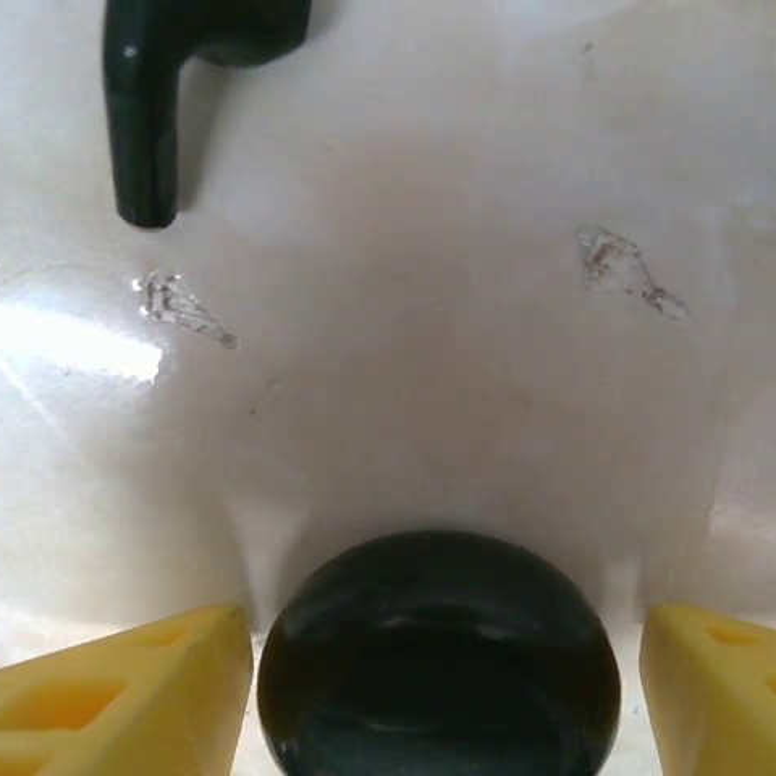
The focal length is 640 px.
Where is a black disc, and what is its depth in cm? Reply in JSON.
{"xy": [435, 655], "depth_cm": 7.5}
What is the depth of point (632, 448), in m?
0.085
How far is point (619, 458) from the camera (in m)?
0.086
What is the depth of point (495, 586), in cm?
7.8
